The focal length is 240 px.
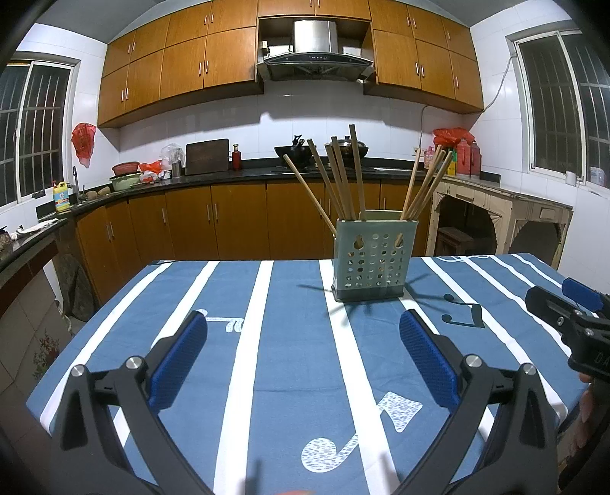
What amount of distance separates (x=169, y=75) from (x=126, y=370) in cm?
214.1

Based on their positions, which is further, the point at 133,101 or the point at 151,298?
the point at 133,101

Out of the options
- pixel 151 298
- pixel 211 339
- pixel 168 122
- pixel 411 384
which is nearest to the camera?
pixel 411 384

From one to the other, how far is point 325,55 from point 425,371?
5.934 ft

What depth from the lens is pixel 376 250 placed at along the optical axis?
1.162ft

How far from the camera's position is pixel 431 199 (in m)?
1.495

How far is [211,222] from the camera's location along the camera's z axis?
5.009 feet

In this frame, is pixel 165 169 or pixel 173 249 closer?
pixel 173 249

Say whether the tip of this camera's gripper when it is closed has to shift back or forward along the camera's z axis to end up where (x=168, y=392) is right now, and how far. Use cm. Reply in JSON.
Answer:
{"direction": "back", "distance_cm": 6.6}

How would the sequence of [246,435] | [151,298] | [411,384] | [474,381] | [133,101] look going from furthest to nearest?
[133,101] → [151,298] → [411,384] → [246,435] → [474,381]

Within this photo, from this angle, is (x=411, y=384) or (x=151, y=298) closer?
(x=411, y=384)

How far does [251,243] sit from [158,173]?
122.0 cm

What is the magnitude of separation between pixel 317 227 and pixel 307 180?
1.065 ft

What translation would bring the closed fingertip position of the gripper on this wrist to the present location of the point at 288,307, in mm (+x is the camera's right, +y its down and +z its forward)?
(-26, 62, 245)

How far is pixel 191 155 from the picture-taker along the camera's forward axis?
71.31 inches

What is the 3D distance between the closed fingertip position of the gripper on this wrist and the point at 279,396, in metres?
0.154

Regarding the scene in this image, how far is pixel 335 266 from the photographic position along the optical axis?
1.274 ft

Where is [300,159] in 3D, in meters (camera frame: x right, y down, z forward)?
(-0.026, -0.636, 1.597)

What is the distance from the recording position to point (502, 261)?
0.510m

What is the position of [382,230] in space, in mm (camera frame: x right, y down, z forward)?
(117, -26, 339)

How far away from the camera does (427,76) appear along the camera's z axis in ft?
4.328

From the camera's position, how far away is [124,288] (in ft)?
1.292

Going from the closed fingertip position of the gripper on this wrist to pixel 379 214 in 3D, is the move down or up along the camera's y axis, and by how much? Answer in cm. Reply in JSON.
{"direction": "up", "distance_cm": 9.2}

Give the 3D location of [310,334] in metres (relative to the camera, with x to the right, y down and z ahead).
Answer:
(0.009, 0.121, 0.314)

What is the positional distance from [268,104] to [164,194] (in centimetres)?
114.9

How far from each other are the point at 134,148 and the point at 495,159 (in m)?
3.453

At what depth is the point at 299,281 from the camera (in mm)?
454
